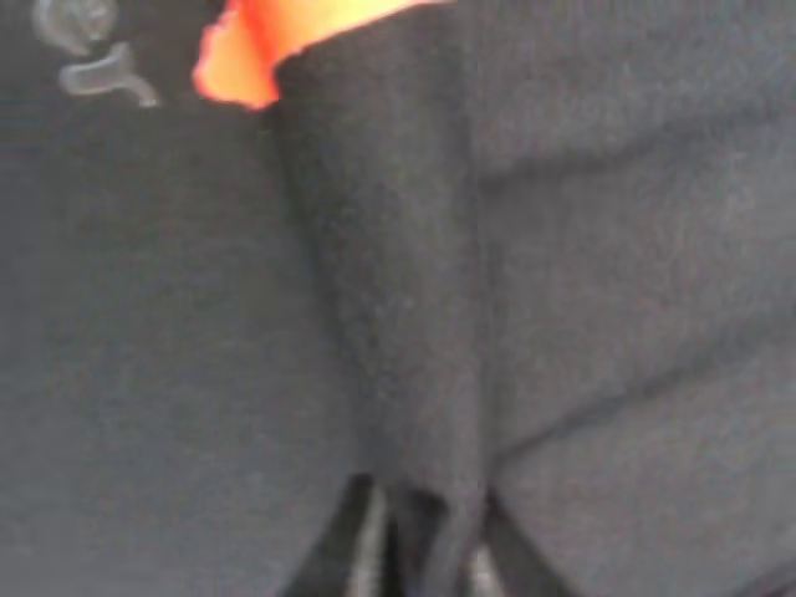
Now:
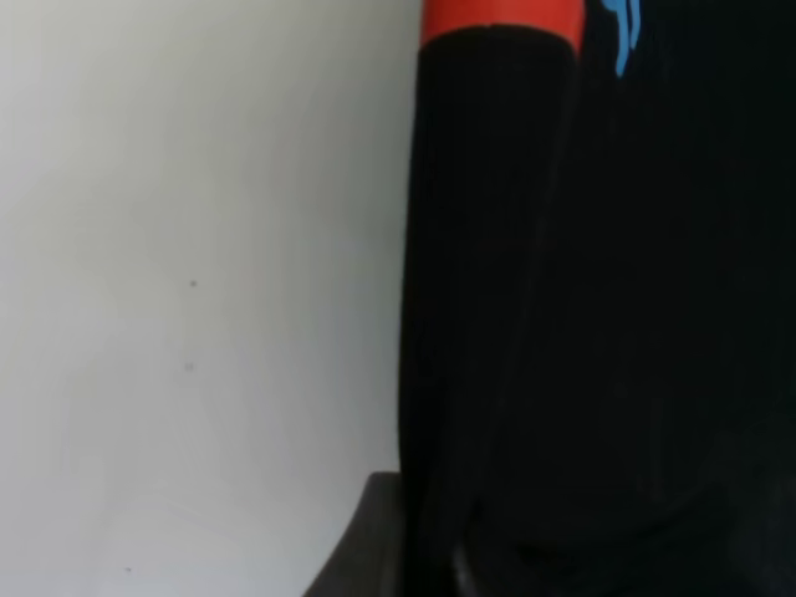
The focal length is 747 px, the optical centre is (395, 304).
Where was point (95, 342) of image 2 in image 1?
out of view
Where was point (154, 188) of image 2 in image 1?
out of view
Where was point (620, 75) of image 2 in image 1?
out of view
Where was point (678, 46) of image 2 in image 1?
out of view
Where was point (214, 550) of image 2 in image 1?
out of view
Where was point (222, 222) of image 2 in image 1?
out of view
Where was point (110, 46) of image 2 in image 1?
out of view
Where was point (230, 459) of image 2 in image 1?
out of view
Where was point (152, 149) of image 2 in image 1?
out of view
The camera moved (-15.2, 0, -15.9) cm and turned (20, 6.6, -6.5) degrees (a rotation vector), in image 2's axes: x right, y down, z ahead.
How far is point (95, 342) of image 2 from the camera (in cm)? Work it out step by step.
Match in image 1: out of view, so can't triangulate
Depth by eye ≈ 24.1 cm
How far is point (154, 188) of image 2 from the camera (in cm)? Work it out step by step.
Match in image 1: out of view, so can't triangulate
Depth by eye ≈ 24.0 cm
